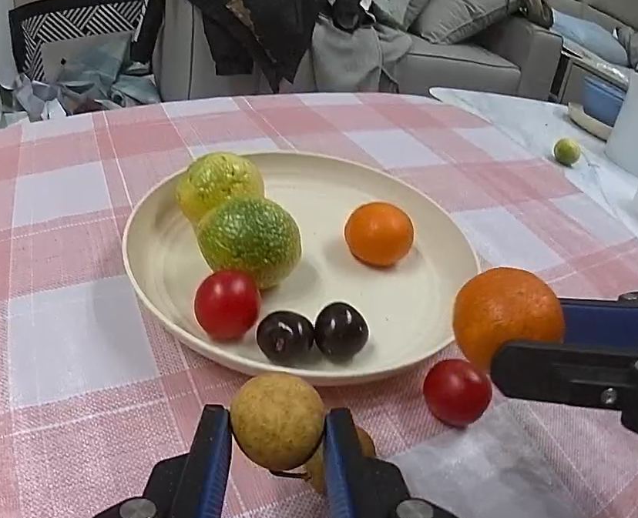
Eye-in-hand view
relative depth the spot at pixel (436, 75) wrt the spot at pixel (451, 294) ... 127.0 cm
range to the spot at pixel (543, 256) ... 38.0 cm
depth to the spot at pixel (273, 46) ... 117.6 cm
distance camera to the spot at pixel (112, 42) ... 174.4 cm
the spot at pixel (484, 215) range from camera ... 41.8 cm
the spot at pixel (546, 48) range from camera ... 170.1 cm
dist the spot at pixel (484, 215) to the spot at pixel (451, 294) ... 15.2 cm
